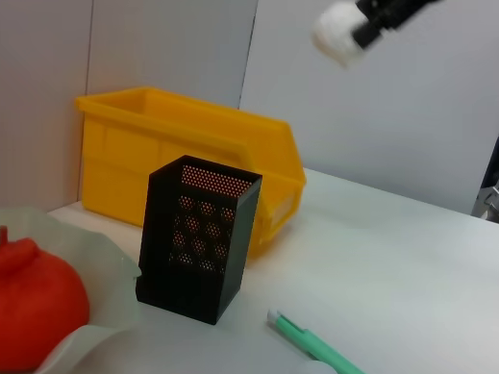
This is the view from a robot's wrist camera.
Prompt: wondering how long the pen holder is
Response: close to 0.130 meters

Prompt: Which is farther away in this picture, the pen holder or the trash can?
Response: That's the trash can.

